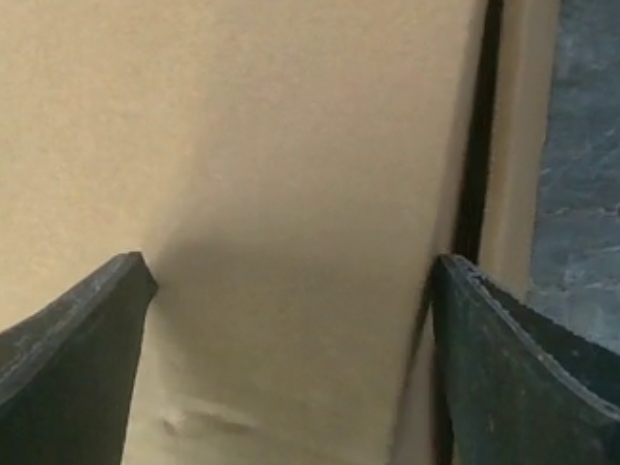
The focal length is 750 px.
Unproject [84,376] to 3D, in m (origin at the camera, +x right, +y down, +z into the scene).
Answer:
(-0.031, 0.019, 0.103)

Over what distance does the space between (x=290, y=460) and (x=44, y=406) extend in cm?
5.9

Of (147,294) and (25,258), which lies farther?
(25,258)

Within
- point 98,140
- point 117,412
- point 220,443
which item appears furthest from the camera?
point 98,140

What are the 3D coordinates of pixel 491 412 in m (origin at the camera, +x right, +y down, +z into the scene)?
(0.024, 0.024, 0.102)

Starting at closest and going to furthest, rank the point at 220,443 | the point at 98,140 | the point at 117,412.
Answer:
the point at 117,412
the point at 220,443
the point at 98,140

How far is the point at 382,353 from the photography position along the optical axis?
132 millimetres

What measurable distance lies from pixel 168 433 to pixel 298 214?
0.159 ft

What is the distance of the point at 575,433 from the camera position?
7.3 centimetres

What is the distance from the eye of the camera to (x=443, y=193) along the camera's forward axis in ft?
0.440

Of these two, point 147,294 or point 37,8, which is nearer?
point 147,294

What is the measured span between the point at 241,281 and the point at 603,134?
12.1 centimetres

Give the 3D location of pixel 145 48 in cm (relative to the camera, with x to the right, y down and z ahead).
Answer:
(-3.6, -4.1, 16.1)

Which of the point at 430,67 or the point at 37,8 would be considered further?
the point at 37,8

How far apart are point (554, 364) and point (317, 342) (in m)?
0.054

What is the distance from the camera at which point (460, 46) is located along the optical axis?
136mm

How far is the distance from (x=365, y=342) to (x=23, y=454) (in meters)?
0.067

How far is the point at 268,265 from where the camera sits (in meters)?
0.143

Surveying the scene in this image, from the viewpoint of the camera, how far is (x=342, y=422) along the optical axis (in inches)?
5.23

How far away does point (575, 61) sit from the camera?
0.682ft

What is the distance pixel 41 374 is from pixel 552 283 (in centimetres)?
16.8

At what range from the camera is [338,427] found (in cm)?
13.3

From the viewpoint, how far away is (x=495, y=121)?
14.7 cm
